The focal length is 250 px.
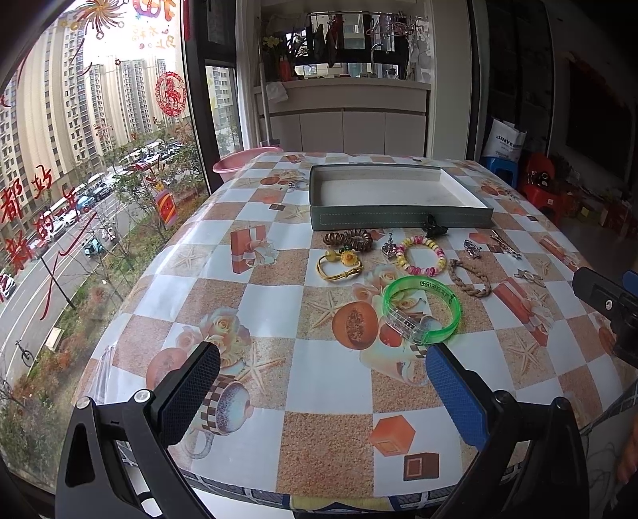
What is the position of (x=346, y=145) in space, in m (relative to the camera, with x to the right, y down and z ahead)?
(0.174, -0.884, 1.545)

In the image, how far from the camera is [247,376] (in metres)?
0.180

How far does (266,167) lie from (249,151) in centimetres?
92.3

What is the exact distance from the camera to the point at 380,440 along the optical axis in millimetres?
137

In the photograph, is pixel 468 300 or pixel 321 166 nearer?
pixel 468 300

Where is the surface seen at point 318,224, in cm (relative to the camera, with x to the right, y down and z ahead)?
(-0.5, -6.6, 33.2)

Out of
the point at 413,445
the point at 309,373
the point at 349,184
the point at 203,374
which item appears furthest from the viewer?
the point at 349,184

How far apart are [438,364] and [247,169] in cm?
60.4

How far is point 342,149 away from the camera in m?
1.568

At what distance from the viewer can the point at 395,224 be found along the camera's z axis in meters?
0.332

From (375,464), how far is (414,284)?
17.6cm

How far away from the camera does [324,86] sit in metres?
1.255

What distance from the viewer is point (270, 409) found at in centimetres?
15.9

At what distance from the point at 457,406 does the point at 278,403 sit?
13.2cm

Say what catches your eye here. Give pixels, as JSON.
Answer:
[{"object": "green bangle", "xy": [423, 310]}]

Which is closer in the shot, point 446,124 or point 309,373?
point 309,373

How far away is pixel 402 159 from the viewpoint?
2.054 feet

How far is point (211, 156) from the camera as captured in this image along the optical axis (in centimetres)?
118.1
